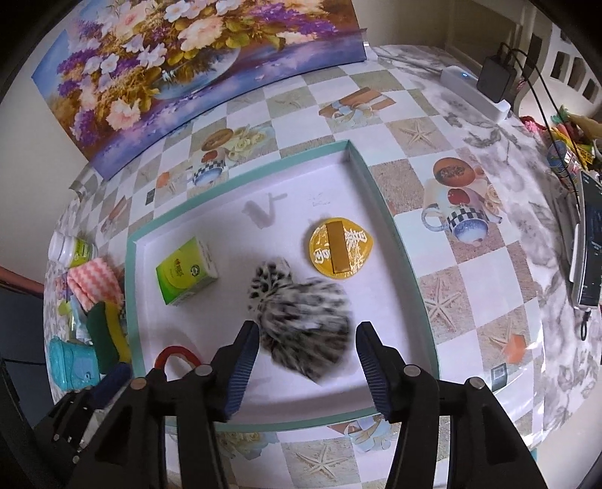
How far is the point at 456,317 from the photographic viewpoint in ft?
0.551

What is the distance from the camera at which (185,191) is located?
0.272 m

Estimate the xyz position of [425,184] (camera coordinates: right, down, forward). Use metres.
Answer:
(0.123, -0.082, 0.202)

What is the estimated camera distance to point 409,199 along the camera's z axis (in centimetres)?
20.3

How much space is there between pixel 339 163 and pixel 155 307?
0.884 ft

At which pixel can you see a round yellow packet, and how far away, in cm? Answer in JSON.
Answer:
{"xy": [341, 248], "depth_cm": 18.4}

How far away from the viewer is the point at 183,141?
1.005 feet

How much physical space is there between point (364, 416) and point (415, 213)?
0.592 ft

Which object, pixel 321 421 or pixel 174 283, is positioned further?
pixel 174 283

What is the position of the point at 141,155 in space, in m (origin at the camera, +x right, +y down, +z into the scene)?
(-0.329, -0.221, 0.340)

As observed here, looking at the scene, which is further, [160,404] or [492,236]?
[492,236]

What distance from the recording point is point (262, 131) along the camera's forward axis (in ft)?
0.870

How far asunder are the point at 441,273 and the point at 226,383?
18.8 cm

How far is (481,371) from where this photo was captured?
0.487ft

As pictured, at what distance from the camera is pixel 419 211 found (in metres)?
0.198

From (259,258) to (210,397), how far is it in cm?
16.1

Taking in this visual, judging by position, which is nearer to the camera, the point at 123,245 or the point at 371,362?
the point at 371,362

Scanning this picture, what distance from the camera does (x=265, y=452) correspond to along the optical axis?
0.171 metres

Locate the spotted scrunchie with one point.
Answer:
[301, 320]

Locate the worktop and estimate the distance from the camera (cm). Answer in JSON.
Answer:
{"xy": [470, 286], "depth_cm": 17.1}
